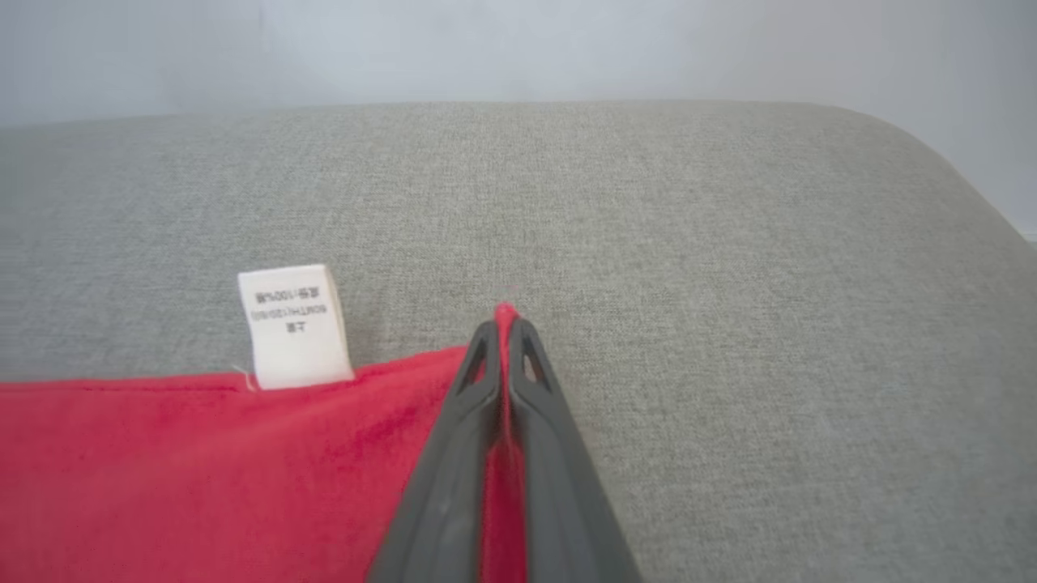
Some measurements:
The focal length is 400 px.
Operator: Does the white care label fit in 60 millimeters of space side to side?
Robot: yes
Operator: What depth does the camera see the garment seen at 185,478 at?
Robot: 103 millimeters
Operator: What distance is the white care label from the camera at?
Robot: 106 millimeters
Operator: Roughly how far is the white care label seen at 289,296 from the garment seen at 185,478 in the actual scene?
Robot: 56 millimeters
